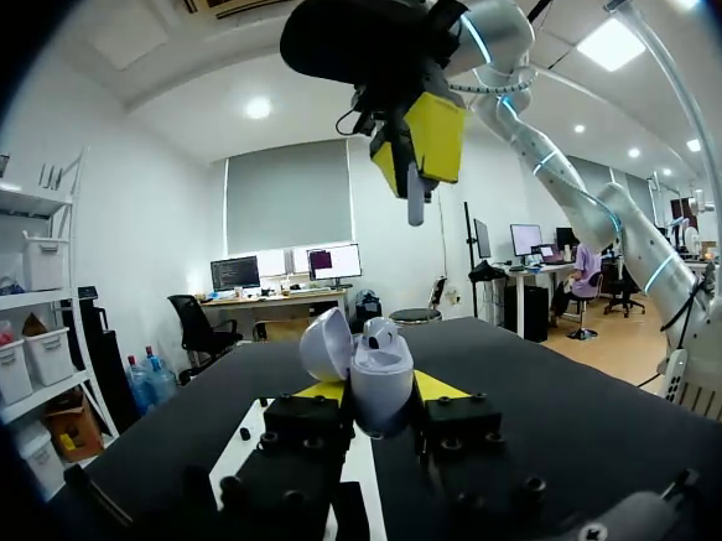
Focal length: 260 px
Question: For this image, determine the depth of the spot at pixel column 223, row 108. In m, please. Tell me briefly.
Answer: The depth is 1.83 m.

Question: Taking the spot at pixel column 170, row 376 as the closer one, how much farther is the spot at pixel column 364, row 282? In m, please. Tell me briefly.
Answer: Roughly 1.55 m.

Question: How far is the spot at pixel column 364, row 282 to the spot at pixel column 344, row 156? In m, please. Tell me briefly.
Answer: Approximately 1.50 m.

Question: How far is the spot at pixel column 383, row 279 from the spot at pixel column 170, row 376? In m, please. Tell me briefly.
Answer: Approximately 2.28 m.

Question: Give me the range from the camera to the spot at pixel column 344, row 156. In m, please. Tell me briefly.
Answer: It's 2.89 m away.

Question: Estimate the distance that separates the spot at pixel column 457, row 194 and the spot at pixel column 393, row 281. In m, please. Tell me briefly.
Answer: Just about 1.30 m.

Question: is the camera less than 2 m away from the spot at pixel column 457, row 194
Answer: no

